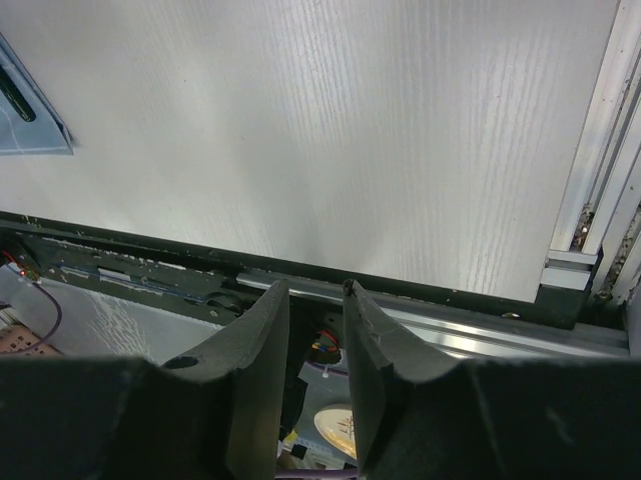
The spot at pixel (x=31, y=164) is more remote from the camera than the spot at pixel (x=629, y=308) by 5.5 in.
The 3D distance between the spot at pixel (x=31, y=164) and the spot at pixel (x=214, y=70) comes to 13.3 in.
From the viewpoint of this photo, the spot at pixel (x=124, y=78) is 12.7 in away.
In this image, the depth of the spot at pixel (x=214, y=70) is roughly 11.2 in.
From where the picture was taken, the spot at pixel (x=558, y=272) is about 12.1 in away.
